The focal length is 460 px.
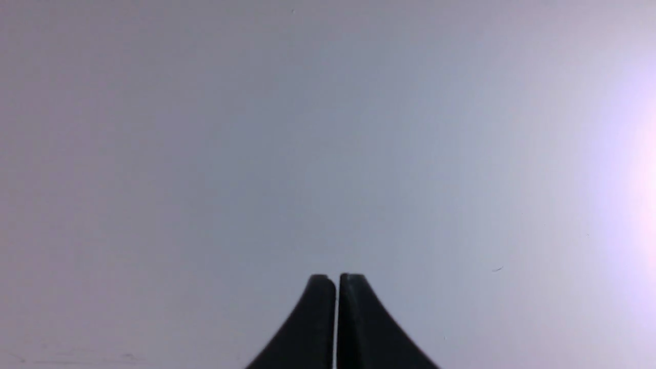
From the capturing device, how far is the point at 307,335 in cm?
8.6

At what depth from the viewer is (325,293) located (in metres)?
0.100

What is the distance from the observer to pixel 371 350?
0.080 m

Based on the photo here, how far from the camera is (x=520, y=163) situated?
30.3 cm

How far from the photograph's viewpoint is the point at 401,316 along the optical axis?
0.293 meters

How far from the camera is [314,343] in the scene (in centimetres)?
8.2

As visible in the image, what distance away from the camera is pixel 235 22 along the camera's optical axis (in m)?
0.288

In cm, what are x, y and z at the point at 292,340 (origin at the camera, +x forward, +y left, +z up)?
(8.2, 0.7, -2.6)

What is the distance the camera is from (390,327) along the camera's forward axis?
87mm

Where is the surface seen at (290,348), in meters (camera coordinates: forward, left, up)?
(0.078, 0.007, -0.027)

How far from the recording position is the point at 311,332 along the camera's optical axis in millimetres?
86

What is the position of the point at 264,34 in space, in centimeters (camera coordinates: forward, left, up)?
(28.9, 4.1, 9.7)
